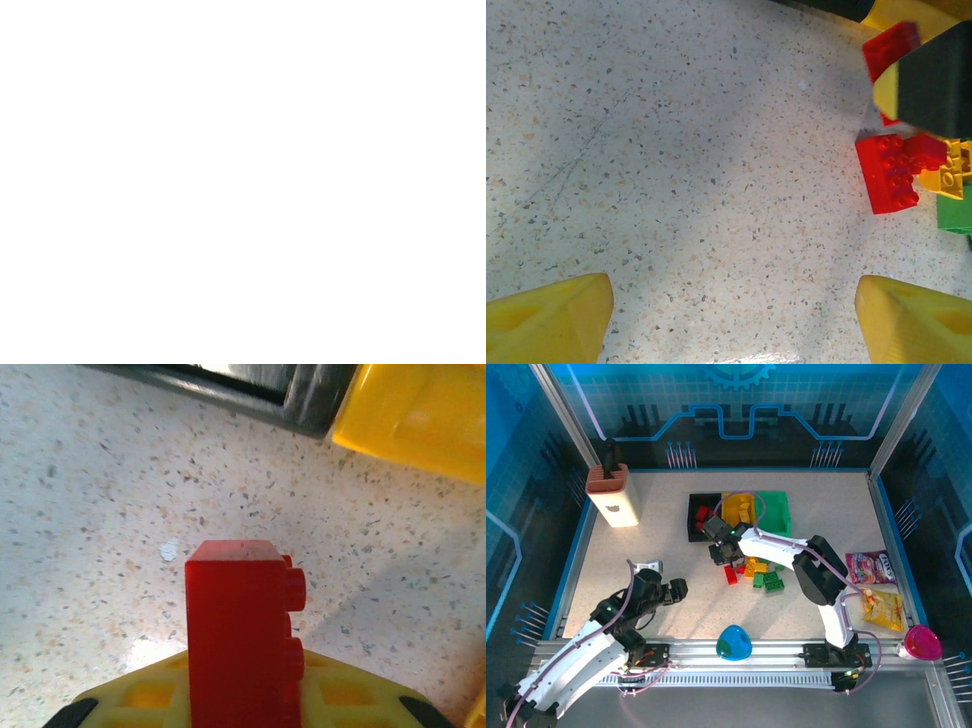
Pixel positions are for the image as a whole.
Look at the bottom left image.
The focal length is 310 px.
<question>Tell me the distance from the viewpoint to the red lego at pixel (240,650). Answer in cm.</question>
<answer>6.1cm.</answer>
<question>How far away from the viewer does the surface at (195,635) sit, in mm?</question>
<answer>60mm.</answer>
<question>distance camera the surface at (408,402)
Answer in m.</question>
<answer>0.081m.</answer>
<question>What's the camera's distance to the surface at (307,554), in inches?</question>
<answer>5.1in.</answer>
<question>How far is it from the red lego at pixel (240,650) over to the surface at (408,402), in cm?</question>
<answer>7.5cm.</answer>
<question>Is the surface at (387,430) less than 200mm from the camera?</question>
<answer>Yes.</answer>
